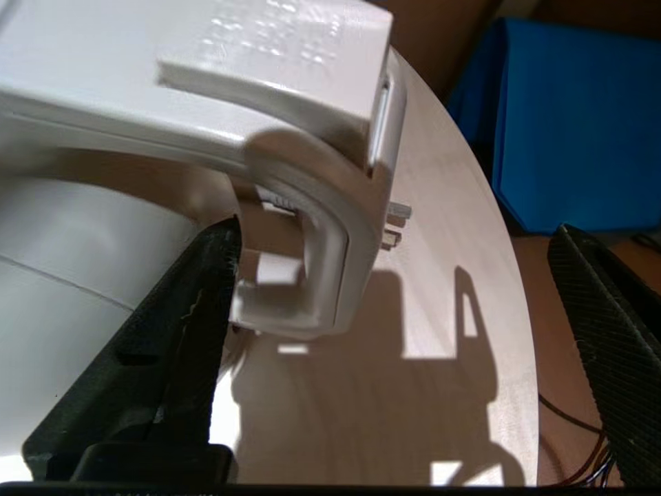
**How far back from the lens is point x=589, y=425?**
About 489 mm.

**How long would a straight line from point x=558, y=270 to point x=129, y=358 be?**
About 98 mm.

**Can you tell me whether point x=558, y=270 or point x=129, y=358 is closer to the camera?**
Point x=129, y=358.

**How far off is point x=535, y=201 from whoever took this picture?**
About 500 mm.

